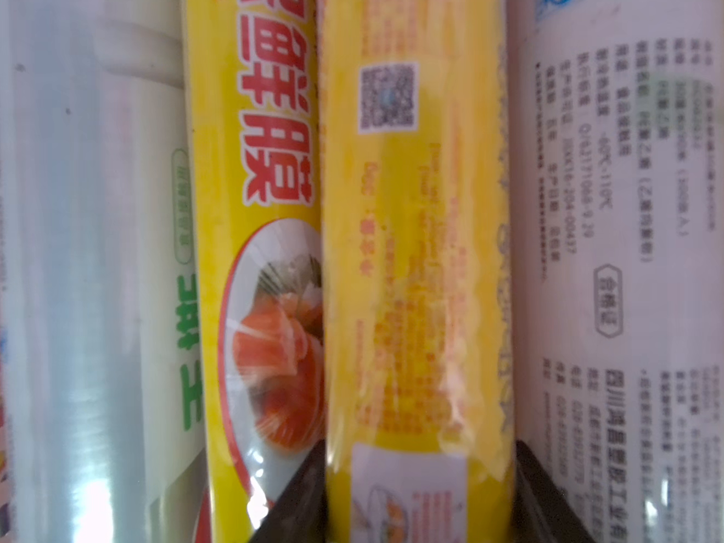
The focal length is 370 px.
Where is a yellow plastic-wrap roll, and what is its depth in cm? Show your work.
Pixel: (411, 65)
Edges: (325, 262), (507, 259)
Span in the image = √((507 - 325)² + (262 - 259)²) = 182 px
True span ≈ 3.6 cm
Distance from the camera = focal length · true span / span in the image = 370 · 3.6 / 182 = 7.3 cm
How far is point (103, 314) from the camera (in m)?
0.096
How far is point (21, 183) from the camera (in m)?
0.094
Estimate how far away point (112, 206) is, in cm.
9.6
